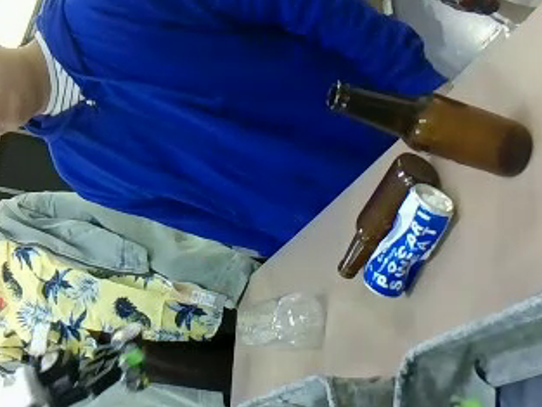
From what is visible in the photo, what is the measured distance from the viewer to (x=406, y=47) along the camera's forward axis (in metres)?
0.905

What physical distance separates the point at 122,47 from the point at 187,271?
0.587m

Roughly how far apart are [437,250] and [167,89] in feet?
1.516

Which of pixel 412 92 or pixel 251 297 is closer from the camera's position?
pixel 412 92

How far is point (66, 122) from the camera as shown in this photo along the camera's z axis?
936mm

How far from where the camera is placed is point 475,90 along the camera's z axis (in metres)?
0.639

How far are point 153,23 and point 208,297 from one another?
642 mm

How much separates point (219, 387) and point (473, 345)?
1.034 metres

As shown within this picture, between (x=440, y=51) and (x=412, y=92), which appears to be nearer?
(x=412, y=92)

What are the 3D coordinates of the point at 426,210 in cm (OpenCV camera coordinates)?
(15.7, 0.6, 61.7)

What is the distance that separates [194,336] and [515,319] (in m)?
1.060

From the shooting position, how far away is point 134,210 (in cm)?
104.6

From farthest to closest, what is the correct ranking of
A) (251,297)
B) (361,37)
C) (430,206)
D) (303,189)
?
(251,297)
(303,189)
(361,37)
(430,206)

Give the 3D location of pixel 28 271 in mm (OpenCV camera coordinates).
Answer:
(-540, 146, 1313)

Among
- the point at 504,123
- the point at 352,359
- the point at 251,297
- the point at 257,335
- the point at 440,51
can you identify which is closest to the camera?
the point at 504,123

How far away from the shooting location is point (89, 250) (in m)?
1.329

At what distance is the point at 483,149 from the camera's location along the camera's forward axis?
530 millimetres

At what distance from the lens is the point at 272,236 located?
1.092 m

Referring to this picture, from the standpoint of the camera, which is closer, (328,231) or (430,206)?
(430,206)

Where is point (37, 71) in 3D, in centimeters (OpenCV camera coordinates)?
(-35.0, -20.1, 88.3)

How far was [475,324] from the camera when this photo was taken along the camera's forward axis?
0.430 metres

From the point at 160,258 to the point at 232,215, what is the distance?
1.185 ft

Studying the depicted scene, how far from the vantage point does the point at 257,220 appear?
1.044 meters
